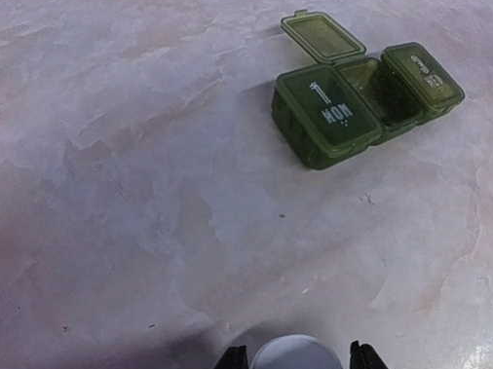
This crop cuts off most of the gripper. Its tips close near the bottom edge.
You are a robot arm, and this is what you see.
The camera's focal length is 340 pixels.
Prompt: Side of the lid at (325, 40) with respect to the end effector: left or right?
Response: Right.

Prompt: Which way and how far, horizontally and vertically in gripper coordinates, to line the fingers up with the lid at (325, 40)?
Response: Right by 1.4cm, then up by 8.3cm.

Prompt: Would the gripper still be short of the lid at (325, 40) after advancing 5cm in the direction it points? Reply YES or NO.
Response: YES.

